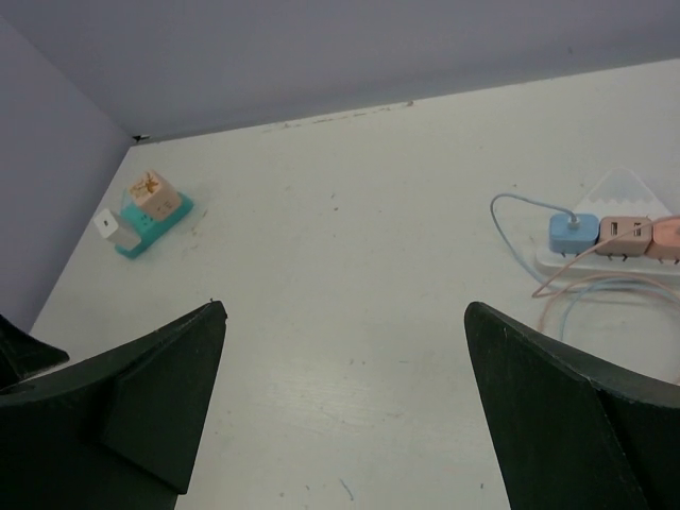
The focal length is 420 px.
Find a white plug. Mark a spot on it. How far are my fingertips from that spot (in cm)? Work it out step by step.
Where the fingertips would meet: pixel (344, 312), depth ≈ 14.9 cm
White plug: pixel (114, 228), depth ≈ 65.7 cm
Ahead = object depth - fingertip depth = 65.7 - 14.9 = 50.8 cm
Right of the fingertips ≈ -37.0 cm
Down from the fingertips ≈ -7.0 cm
Straight-line distance = √(ahead² + right² + down²) = √(50.8² + (-37.0)² + (-7.0)²) = 63.2 cm
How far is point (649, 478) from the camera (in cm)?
6.1
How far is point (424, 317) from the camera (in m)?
0.487
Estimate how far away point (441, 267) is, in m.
0.509
